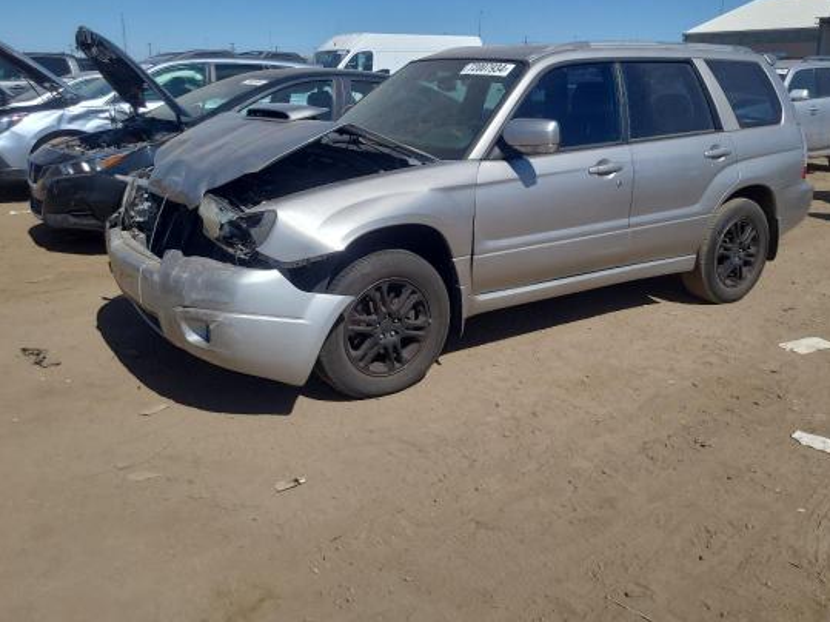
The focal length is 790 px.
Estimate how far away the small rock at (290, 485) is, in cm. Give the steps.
Endpoints: (275, 489), (306, 479)
Physical size ~ 13.7 cm
Apparent size = sqrt((306 - 275)**2 + (489 - 479)**2) = 33 px
Distance = focal length * physical size / apparent size = 790 * 13.7 / 33 = 328.0 cm
